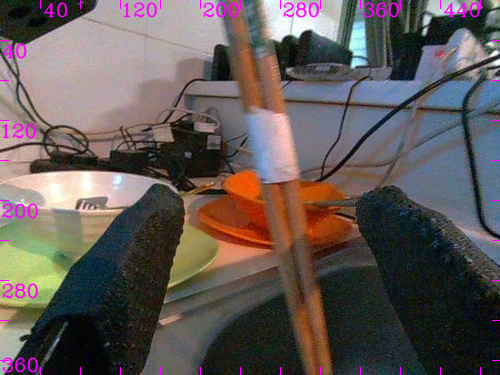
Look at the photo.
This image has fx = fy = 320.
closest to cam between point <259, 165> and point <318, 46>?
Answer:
Point <259, 165>
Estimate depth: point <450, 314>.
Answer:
6.3 centimetres
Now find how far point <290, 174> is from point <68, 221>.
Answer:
21.1 centimetres
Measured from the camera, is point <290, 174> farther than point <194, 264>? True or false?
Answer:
False
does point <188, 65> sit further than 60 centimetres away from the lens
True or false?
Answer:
True
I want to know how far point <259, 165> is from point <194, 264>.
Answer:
20.2 centimetres
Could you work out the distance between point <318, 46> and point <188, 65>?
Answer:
37.6 centimetres
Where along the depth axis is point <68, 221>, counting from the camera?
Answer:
25.3 centimetres
